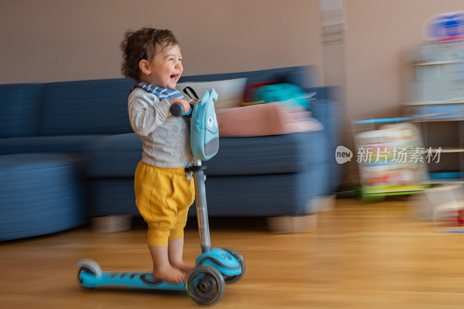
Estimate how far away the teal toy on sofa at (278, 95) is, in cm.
242.2
